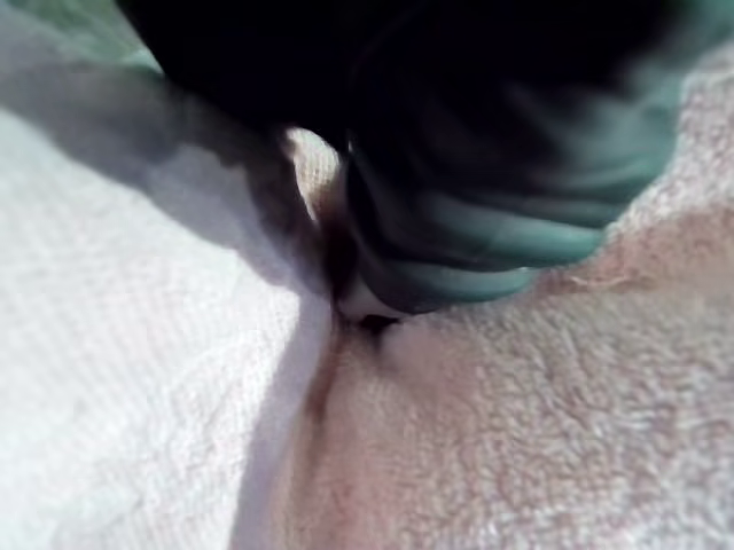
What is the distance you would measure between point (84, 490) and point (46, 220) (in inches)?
2.20

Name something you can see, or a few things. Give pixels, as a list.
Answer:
- towel (516, 435)

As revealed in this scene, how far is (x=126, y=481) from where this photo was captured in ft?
0.24

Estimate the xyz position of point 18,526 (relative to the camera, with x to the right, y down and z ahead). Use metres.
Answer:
(-0.067, 0.045, 0.063)

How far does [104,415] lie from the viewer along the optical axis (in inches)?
2.90

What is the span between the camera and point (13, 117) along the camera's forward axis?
76mm

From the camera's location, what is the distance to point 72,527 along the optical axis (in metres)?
0.07

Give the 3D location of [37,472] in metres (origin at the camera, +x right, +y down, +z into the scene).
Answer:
(-0.065, 0.036, 0.066)

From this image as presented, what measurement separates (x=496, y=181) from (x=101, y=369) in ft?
0.28

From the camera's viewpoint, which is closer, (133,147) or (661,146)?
(661,146)

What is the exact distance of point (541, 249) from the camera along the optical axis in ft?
0.21

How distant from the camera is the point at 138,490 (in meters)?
0.07

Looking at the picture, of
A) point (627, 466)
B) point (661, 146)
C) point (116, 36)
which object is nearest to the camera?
point (661, 146)

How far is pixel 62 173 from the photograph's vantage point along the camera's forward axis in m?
0.07

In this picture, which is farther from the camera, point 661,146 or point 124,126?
point 124,126

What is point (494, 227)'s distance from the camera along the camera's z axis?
6.1cm

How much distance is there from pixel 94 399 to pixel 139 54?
0.09 meters

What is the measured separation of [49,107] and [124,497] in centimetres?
9.0
